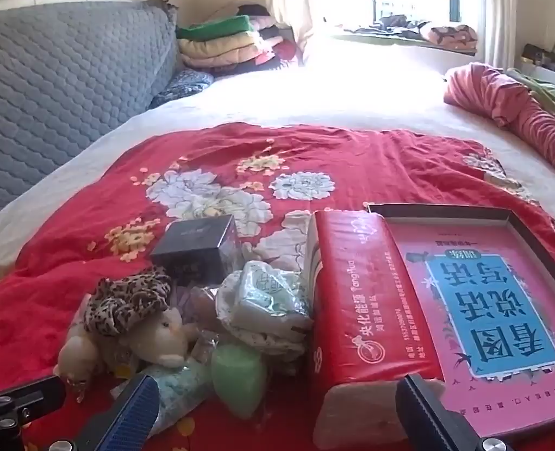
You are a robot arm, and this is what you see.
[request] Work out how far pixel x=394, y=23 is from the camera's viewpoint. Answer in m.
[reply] 2.832 meters
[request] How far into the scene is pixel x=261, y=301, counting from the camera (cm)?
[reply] 22.6 centimeters
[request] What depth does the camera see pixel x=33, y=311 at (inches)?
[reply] 12.7 inches
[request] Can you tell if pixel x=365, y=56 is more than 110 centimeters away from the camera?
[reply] yes
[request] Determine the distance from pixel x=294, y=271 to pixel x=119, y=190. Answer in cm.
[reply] 40.5 centimeters
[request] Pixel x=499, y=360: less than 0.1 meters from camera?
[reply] no
